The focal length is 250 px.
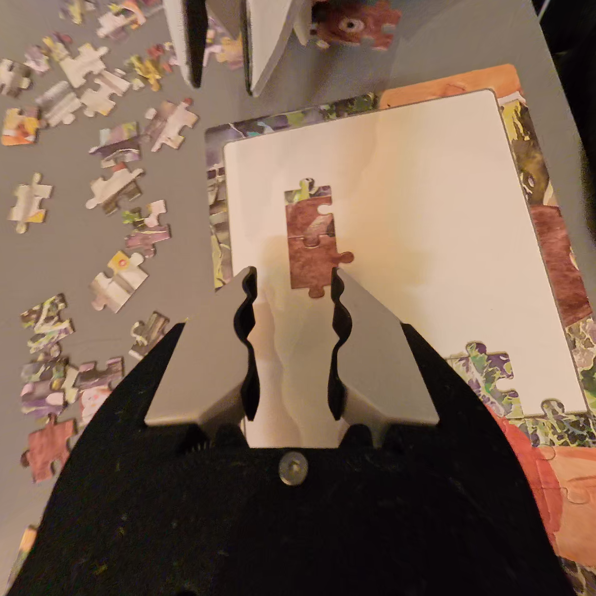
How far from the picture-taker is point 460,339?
0.476 feet

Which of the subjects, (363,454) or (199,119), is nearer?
(363,454)

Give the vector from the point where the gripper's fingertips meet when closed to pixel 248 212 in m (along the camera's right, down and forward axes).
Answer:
(-0.034, -0.045, 0.021)

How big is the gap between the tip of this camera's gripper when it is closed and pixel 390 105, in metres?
0.136

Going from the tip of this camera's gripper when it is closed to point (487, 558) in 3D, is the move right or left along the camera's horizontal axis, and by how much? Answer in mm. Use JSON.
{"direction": "right", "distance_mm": 30}

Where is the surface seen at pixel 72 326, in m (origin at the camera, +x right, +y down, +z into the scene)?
(-0.159, 0.020, 0.177)

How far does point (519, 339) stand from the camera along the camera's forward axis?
0.141 m

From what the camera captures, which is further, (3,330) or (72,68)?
(72,68)

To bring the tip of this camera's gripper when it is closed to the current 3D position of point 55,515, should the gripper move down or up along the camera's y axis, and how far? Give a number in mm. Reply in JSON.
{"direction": "down", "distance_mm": 55}

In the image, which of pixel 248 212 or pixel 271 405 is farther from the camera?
pixel 248 212

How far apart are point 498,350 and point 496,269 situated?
0.047 m

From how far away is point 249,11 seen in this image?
91 mm

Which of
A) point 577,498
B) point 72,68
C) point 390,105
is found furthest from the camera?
point 72,68

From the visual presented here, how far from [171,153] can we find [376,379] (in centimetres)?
21.2

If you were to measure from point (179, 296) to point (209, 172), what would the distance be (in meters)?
0.092

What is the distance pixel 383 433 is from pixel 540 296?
14.6cm

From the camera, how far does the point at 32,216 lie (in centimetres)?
19.3

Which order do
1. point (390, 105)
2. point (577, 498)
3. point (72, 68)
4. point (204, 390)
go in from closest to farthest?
point (204, 390) < point (577, 498) < point (390, 105) < point (72, 68)

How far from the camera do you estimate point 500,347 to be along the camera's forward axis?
0.142 metres

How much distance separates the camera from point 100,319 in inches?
6.89

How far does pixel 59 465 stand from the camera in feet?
0.532

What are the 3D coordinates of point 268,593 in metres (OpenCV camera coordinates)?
(-0.004, 0.043, 0.036)

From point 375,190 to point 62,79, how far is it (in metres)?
0.279

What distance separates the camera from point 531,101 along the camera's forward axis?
6.35 inches

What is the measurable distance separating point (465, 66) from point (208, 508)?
0.266 meters

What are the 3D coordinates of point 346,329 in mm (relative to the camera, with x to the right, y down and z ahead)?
(20, 13, 101)

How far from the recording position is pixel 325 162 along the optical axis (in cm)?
17.2
